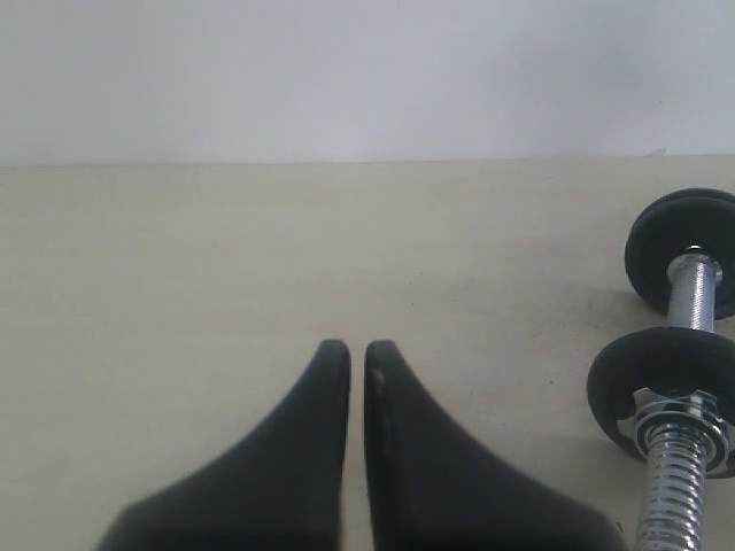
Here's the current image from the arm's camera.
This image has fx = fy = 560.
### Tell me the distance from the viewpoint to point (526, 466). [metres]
0.316

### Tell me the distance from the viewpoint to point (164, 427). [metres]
0.346

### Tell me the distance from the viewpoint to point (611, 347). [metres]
0.289

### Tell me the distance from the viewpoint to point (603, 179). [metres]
0.618

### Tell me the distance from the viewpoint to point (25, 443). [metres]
0.339

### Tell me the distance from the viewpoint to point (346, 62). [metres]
0.607

